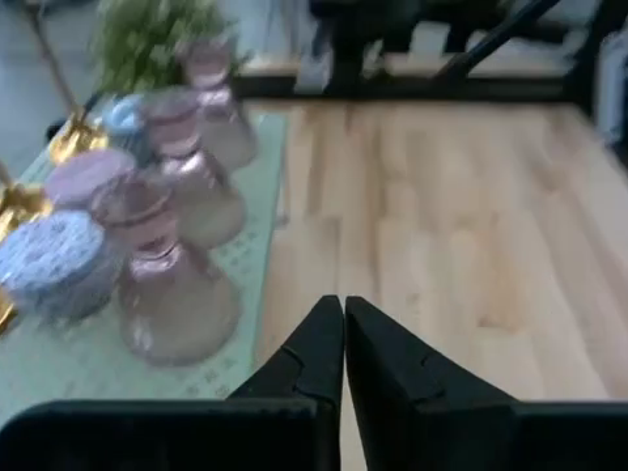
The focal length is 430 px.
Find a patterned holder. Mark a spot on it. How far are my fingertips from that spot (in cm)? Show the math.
Where the fingertips would meet: at (344, 313), depth: about 11.0 cm
Patterned holder: at (55, 266), depth: about 23.7 cm
Forward = object depth - fingertip depth = 23.7 - 11.0 = 12.7 cm
Right of the fingertips: about -15.0 cm
Down from the fingertips: about -0.4 cm
Distance = sqrt(forward^2 + right^2 + down^2) = sqrt(12.7^2 + (-15.0)^2 + (-0.4)^2) = 19.7 cm
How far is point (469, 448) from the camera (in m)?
0.04
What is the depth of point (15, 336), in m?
0.26
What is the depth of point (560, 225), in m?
0.48
